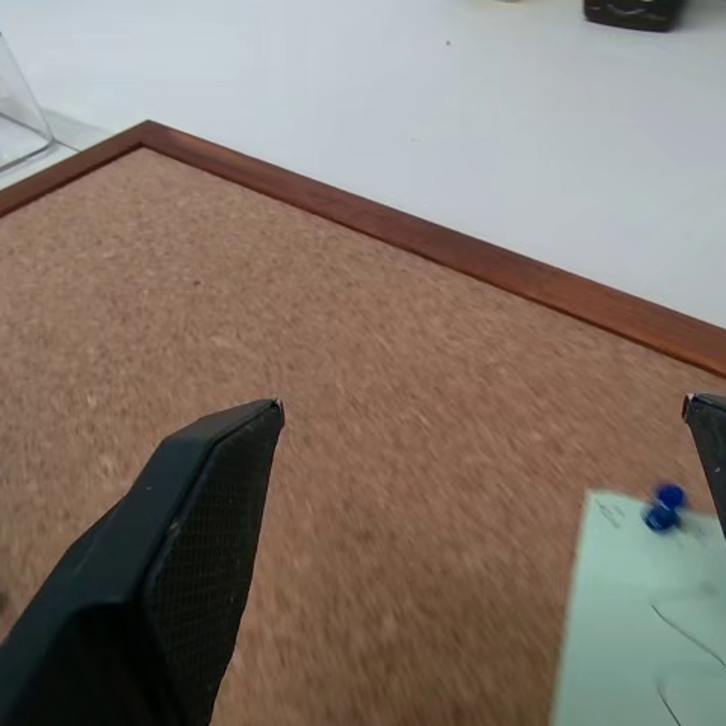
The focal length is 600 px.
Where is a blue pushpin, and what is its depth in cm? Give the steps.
Pixel: (660, 510)
Opposite edges: (657, 531), (677, 486)
Size in the image = sqrt((677 - 657)^2 + (531 - 486)^2) = 49 px
Physical size: about 1.2 cm
Depth = focal length * physical size / size in the image = 600 * 1.2 / 49 = 14.7 cm
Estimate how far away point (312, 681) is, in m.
0.12
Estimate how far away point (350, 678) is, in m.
0.12
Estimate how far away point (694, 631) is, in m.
0.12
